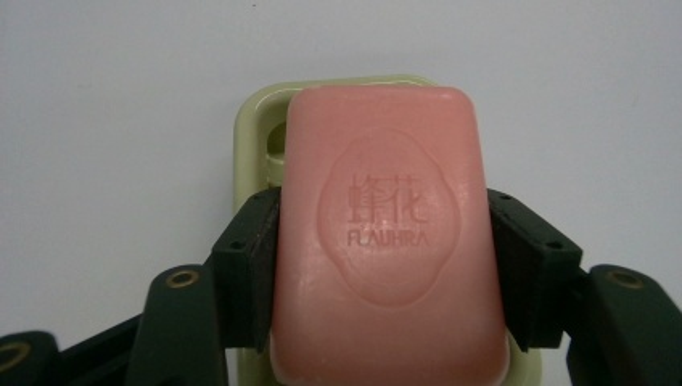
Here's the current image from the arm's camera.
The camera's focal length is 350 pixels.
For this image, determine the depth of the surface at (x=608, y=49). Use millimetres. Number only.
195
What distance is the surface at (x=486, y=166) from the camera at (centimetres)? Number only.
16.0
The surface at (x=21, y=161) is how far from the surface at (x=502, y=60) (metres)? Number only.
0.237
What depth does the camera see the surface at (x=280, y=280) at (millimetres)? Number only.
78
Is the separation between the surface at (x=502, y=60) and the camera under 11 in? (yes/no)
Yes.
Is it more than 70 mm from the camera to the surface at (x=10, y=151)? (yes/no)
Yes.
